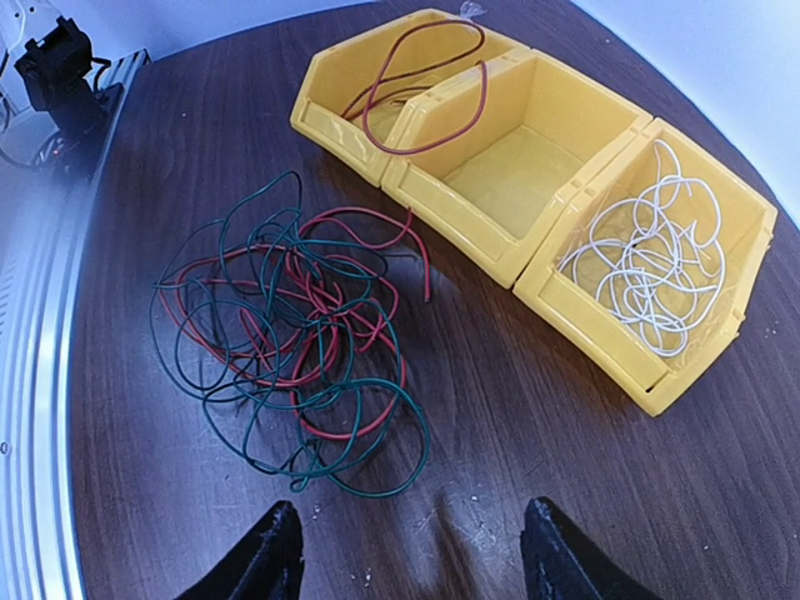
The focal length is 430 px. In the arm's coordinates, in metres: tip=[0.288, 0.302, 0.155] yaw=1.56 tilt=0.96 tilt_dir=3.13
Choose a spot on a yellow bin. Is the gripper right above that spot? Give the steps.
Yellow bin: pixel (654, 380)
Spot straight below the gripper: (414, 528)
Gap right in the picture ≈ 0.138 m
Gap up in the picture ≈ 0.066 m
Picture right, in the arm's axes = (cos(yaw), sin(yaw)) = (cos(1.56), sin(1.56)) = (0.011, 1.000)
Picture up, in the arm's axes = (-sin(yaw), cos(yaw)) = (-1.000, 0.011)
Move = gap right × picture right + gap up × picture up = 0.138 × (0.011, 1.000) + 0.066 × (-1.000, 0.011) = (-0.064, 0.139) m
Target = tip + move = (0.288, 0.302) + (-0.064, 0.139) = (0.224, 0.441) m
Length of the move = √((-0.064)² + 0.139²) = 0.153 m
Lined up (within 0.02 m)? 0.153 ≥ 0.02, so no
